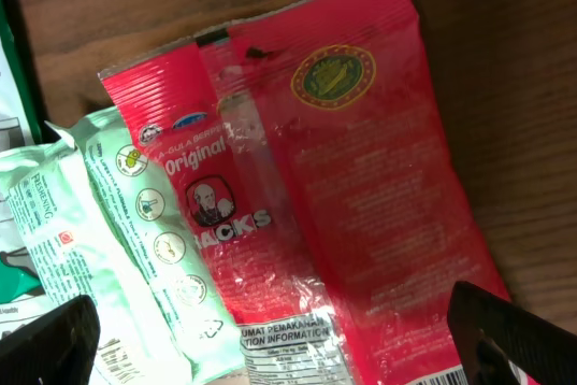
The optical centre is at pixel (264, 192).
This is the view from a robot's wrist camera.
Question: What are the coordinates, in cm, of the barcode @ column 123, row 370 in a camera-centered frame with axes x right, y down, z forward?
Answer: (-6.1, 7.7, 14.9)

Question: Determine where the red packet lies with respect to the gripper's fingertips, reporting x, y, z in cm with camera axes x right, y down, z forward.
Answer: (0.5, -6.3, 2.3)

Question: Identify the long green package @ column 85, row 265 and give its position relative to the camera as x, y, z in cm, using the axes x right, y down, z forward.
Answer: (-7.5, 3.0, 14.5)

